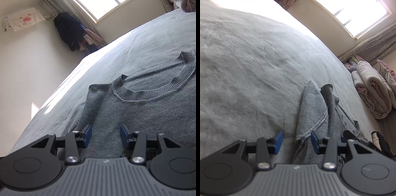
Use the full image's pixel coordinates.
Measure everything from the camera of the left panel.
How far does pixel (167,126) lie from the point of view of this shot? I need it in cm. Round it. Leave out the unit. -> 11
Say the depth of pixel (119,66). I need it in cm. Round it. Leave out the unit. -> 39
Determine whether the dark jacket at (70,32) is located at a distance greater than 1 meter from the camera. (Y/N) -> Y
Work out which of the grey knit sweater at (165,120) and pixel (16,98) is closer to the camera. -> grey knit sweater at (165,120)
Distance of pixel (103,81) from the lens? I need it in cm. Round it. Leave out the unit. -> 39
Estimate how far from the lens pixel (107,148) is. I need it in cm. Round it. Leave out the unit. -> 14
